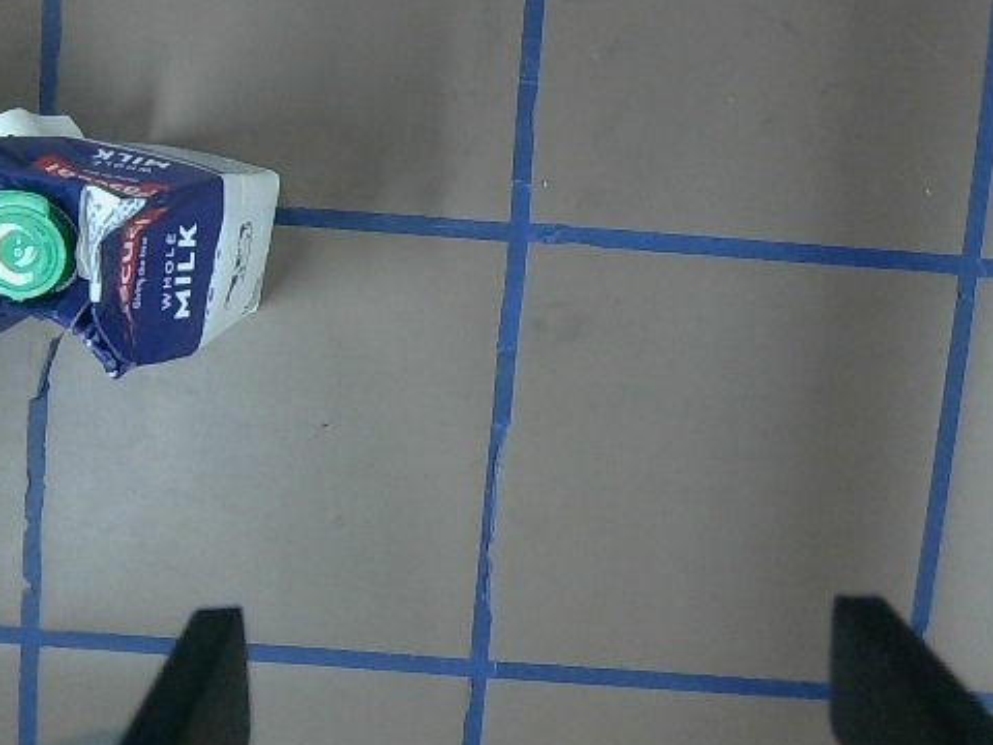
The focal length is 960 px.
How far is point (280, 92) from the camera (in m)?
0.490
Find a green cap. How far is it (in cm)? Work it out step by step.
Pixel: (23, 243)
Edges: (22, 191), (22, 299)
Size in pixels = 299 - 191 = 108 px
True size ≈ 3.5 cm
Distance = focal length · true size / size in pixels = 960 · 3.5 / 108 = 31.1 cm
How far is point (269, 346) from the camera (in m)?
0.504
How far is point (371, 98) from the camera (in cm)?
49.1
